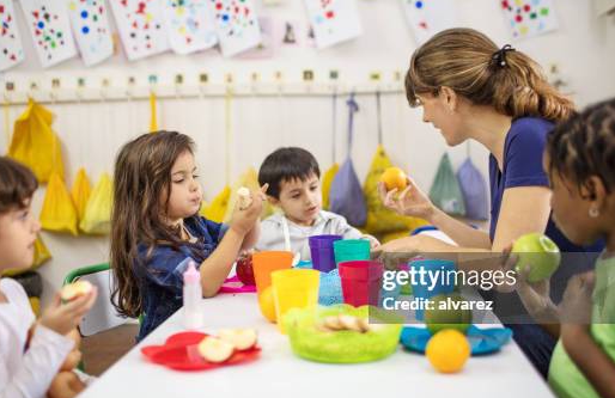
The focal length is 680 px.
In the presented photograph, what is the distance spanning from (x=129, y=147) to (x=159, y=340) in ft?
2.59

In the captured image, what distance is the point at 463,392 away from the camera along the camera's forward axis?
0.94 meters

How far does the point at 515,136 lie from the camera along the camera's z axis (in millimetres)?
1655

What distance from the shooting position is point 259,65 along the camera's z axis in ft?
11.8

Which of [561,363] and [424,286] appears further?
[424,286]

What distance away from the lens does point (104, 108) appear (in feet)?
12.2

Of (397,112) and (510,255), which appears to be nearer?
(510,255)

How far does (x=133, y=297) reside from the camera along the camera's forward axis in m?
1.79

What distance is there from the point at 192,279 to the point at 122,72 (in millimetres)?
2615

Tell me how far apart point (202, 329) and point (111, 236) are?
0.62m

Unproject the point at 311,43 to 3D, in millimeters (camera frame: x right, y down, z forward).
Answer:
(22, -815, 3578)

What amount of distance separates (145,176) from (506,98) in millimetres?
969

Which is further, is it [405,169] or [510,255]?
[405,169]

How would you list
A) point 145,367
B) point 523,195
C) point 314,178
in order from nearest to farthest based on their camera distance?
1. point 145,367
2. point 523,195
3. point 314,178

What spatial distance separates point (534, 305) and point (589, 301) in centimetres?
36

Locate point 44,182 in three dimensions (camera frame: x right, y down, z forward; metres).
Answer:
(-1.43, -0.09, 3.69)

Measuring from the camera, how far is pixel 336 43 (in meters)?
3.57

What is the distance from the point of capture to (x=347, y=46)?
3.57 m

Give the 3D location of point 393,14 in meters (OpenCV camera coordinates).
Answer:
(0.44, -0.96, 3.55)

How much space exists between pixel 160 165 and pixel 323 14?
1978mm

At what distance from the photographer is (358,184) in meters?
3.43

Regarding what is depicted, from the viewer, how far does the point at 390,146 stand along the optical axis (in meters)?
3.60

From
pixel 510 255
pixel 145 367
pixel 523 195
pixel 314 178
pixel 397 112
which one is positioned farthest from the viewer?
pixel 397 112
